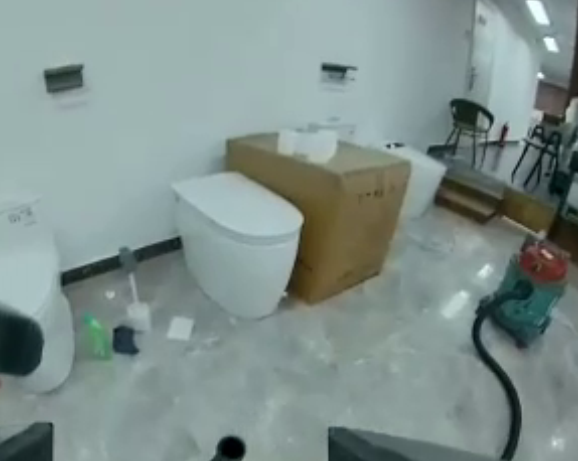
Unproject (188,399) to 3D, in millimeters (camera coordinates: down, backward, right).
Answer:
(608, -946, -334)

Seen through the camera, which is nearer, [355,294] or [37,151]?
[37,151]

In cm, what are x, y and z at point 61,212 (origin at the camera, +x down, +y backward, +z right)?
(-13.2, -126.4, -112.6)

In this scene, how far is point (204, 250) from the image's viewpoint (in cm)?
132.3

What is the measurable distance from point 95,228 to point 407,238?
2101 mm

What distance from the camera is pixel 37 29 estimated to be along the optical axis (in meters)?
0.94

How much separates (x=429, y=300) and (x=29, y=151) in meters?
2.17

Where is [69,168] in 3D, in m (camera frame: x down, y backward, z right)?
(-0.350, -1.236, -1.037)

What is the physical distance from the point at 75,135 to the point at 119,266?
78.8 cm

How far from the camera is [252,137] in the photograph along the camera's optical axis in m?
1.79

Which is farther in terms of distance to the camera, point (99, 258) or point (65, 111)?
point (99, 258)

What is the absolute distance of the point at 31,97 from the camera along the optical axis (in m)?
1.01

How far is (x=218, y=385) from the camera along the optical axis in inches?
40.40

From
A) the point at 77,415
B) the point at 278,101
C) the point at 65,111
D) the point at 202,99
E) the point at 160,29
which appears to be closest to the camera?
the point at 77,415

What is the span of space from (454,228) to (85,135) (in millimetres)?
2728

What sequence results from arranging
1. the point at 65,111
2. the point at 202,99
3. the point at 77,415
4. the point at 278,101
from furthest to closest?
the point at 278,101 > the point at 202,99 > the point at 65,111 > the point at 77,415

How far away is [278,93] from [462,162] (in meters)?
2.88

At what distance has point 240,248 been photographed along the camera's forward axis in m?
1.14

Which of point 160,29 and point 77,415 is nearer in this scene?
point 77,415

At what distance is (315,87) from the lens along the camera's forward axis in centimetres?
217.1

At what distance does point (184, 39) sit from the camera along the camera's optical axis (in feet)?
4.71

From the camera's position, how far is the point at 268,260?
1172 mm

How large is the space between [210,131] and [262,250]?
94.5 cm
